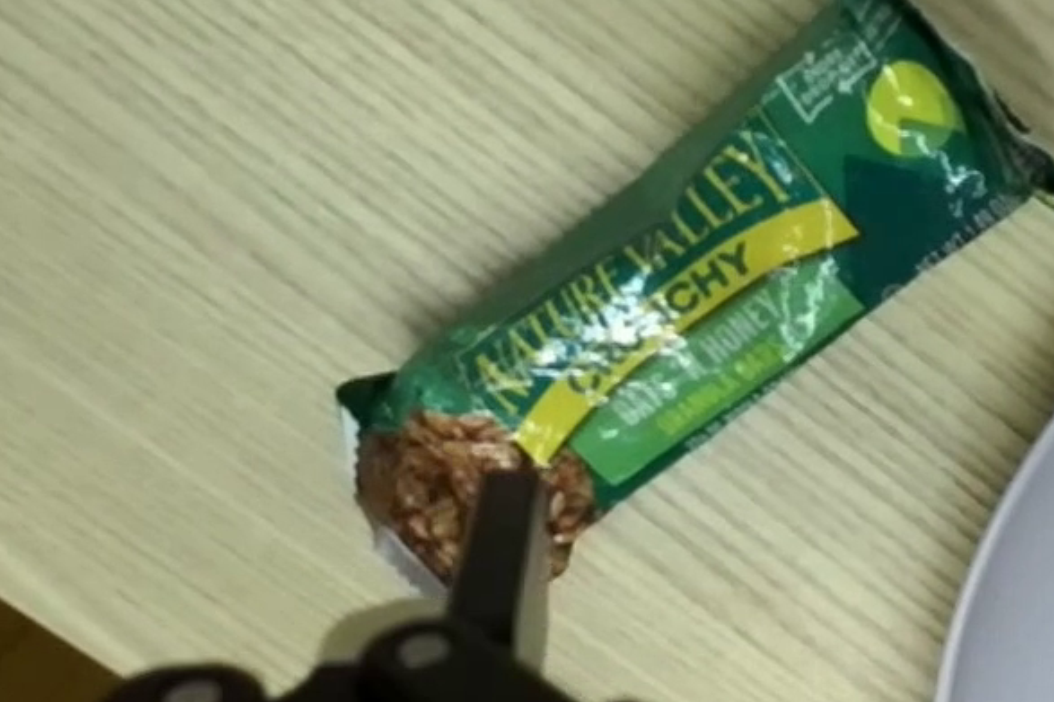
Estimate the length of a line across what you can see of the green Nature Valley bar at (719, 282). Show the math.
True span ≈ 13.1 cm
Edges: (391, 569), (971, 64)
Apparent span = √((971 − 391)² + (569 − 64)²) = 769 px
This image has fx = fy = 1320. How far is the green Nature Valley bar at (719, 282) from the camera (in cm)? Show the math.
Distance = focal length × true span / apparent span = 1320 × 13.1 / 769 = 22.5 cm
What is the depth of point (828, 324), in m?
0.211
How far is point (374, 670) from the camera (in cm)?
11.3
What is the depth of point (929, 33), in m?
0.199
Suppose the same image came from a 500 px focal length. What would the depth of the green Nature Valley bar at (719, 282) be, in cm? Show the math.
Distance = focal length × true span / apparent span = 500 × 13.1 / 769 = 8.5 cm
